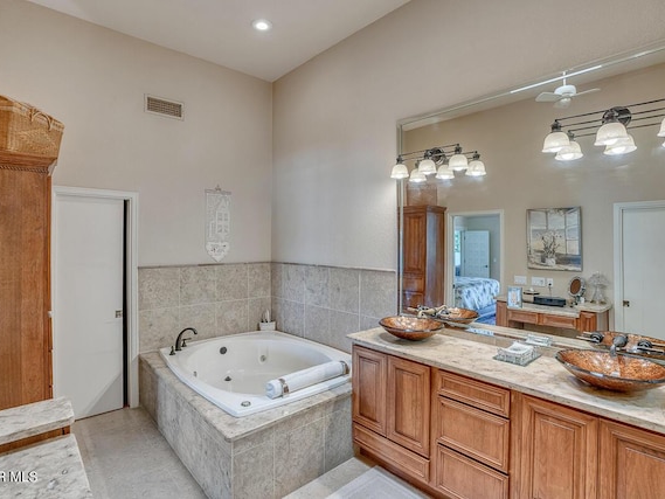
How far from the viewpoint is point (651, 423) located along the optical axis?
4.43 ft

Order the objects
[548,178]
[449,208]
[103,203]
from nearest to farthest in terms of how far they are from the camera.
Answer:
[548,178], [449,208], [103,203]

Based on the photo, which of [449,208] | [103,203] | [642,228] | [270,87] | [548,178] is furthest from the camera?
[270,87]

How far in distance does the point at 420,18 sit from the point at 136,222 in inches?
123

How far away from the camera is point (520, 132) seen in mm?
2361

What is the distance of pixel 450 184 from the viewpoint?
272cm

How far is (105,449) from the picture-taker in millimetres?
2736

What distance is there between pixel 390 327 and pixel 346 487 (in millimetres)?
1065

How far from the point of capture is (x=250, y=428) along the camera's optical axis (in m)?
2.07

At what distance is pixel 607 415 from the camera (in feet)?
4.77

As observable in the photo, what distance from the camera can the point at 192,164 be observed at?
12.6 feet

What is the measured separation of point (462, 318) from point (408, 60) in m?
2.12

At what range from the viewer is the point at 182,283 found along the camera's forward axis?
372 cm

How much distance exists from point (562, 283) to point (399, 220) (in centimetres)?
127

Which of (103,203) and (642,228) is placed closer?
(642,228)

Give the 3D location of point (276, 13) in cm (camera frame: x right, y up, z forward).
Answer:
(-49, 204, 307)

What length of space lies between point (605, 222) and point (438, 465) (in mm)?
1665

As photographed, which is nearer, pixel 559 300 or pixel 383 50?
pixel 559 300

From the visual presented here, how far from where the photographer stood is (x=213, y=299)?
3945 mm

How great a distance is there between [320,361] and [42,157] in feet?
8.66

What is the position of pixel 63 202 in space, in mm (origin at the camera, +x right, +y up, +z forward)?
(-2352, 408, 3084)

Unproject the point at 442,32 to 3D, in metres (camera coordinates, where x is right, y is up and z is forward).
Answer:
(0.83, 1.65, 2.72)

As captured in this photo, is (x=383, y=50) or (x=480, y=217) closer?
(x=480, y=217)
